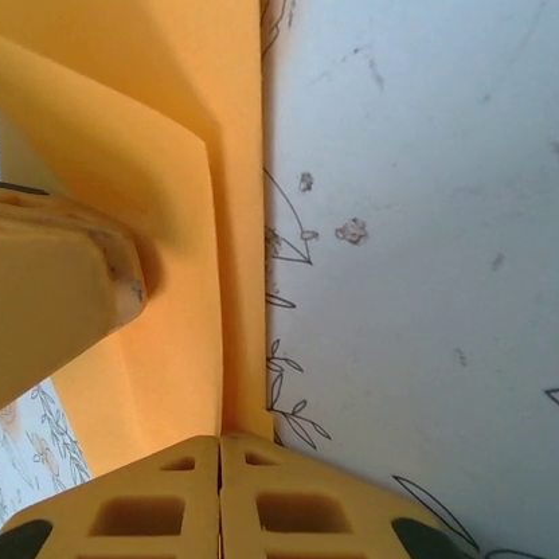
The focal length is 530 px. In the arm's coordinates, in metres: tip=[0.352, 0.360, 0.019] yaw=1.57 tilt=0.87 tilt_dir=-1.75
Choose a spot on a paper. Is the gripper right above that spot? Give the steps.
Paper: at (116, 54)
Where the gripper would land: (234, 453)
Error right in the picture: about -0.022 m
Error up in the picture: about 0.068 m
Picture right, in the arm's axes = (cos(yaw), sin(yaw)) = (cos(1.57), sin(1.57)) = (0.001, 1.000)
Picture up, in the arm's axes = (-sin(yaw), cos(yaw)) = (-1.000, 0.001)
Move = error right * picture right + error up * picture up = -0.022 * (0.001, 1.000) + 0.068 * (-1.000, 0.001) = (-0.068, -0.022) m
Target = tip + move = (0.352, 0.360) + (-0.068, -0.022) = (0.284, 0.338) m
Length of the move = sqrt((-0.068)^2 + (-0.022)^2) = 0.071 m
Lined up (within 0.02 m)? 0.071 >= 0.02, so no
